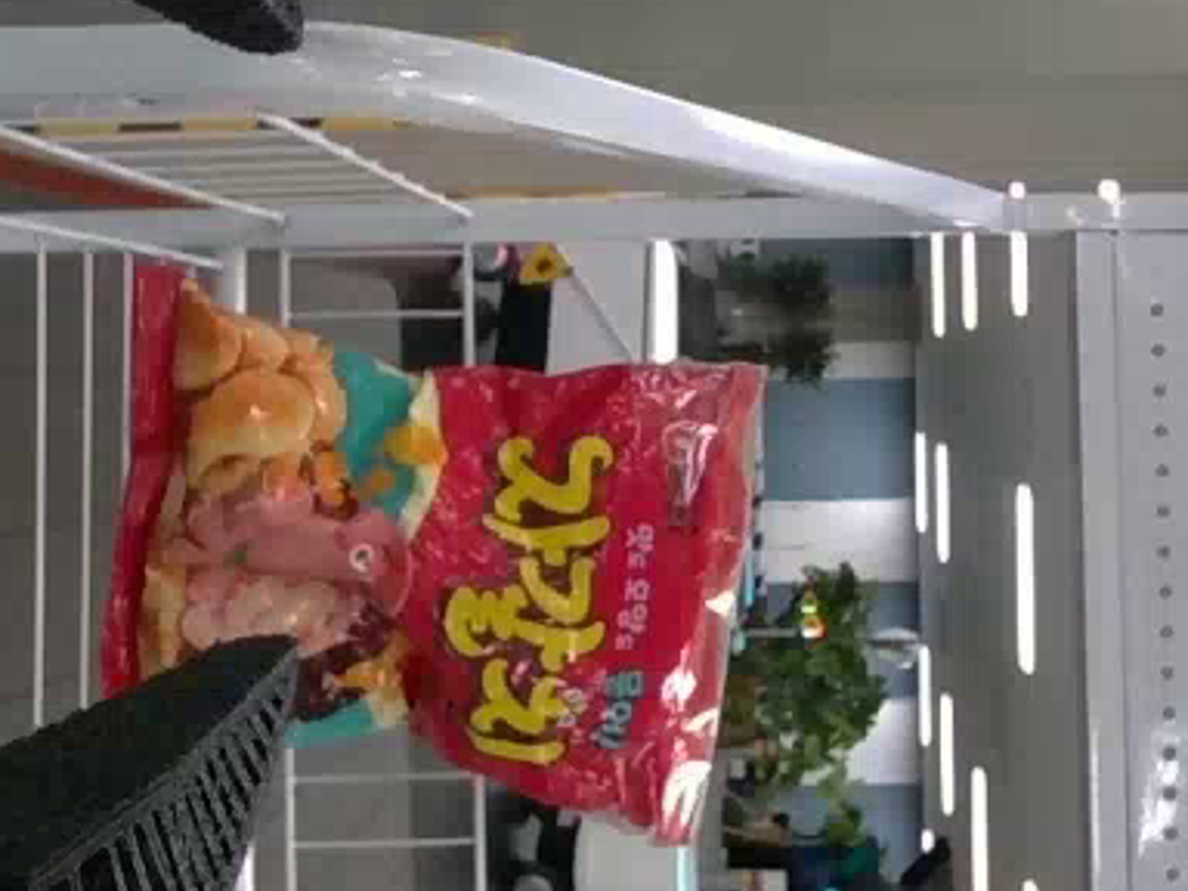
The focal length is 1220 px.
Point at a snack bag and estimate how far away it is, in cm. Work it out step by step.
Location: (493, 552)
Edge pixels: (126, 506), (730, 608)
Size in the image = sqrt((730 - 126)**2 + (608 - 506)**2) = 613 px
Physical size ~ 20.8 cm
Depth = focal length * physical size / size in the image = 1220 * 20.8 / 613 = 41.4 cm
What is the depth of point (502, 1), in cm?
151.9
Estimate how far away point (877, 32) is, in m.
1.51
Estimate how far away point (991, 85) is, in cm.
152.3
